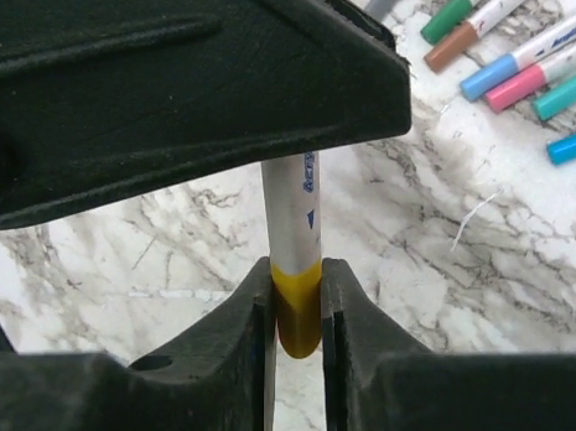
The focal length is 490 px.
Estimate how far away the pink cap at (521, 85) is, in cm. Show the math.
Actual size ≈ 3.2 cm
Edge pixels: (489, 104), (543, 72)
Apparent size = √((543 − 489)² + (104 − 72)²) = 63 px
Depth = focal length × actual size ÷ apparent size = 490 × 3.2 ÷ 63 = 24.9 cm
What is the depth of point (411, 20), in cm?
29.2
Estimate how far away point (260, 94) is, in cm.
8.2
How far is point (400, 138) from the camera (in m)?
0.29
